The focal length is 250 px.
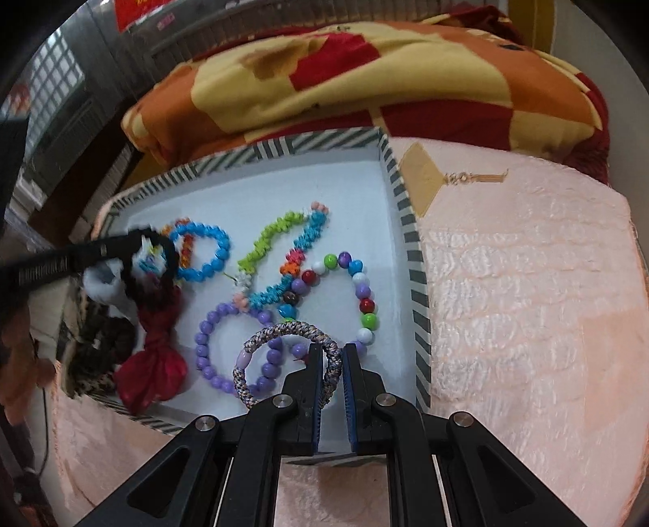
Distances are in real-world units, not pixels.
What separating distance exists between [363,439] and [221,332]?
0.131 metres

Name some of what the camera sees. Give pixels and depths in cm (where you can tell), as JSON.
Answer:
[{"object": "dark patterned scrunchie", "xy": [101, 345]}, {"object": "pink towel", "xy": [527, 304], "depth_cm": 13.6}, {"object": "red cloth scrunchie", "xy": [154, 365], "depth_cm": 13.6}, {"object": "striped-rim tray", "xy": [417, 260], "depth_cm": 12.7}, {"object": "braided grey hair tie", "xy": [284, 331]}]

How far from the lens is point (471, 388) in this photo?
120mm

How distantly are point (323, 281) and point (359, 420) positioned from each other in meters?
0.105

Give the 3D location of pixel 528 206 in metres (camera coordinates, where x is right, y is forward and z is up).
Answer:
(0.183, 0.167, 0.057)

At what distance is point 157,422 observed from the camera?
0.392 ft

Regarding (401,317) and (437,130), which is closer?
(401,317)

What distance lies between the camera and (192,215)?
0.222 m

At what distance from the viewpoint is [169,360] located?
133 mm

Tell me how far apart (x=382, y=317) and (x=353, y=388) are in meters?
0.070

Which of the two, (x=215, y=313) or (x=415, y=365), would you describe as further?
(x=215, y=313)

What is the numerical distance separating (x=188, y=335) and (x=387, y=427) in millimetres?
159

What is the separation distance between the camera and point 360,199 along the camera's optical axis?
0.627 feet

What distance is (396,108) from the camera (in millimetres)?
200

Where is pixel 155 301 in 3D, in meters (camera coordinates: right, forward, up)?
(-0.128, 0.157, -0.025)

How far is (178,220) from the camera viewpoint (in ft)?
0.706

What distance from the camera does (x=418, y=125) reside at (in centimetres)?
20.1

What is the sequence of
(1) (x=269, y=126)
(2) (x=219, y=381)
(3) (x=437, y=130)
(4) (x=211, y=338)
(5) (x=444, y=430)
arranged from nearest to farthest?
1. (5) (x=444, y=430)
2. (2) (x=219, y=381)
3. (4) (x=211, y=338)
4. (3) (x=437, y=130)
5. (1) (x=269, y=126)
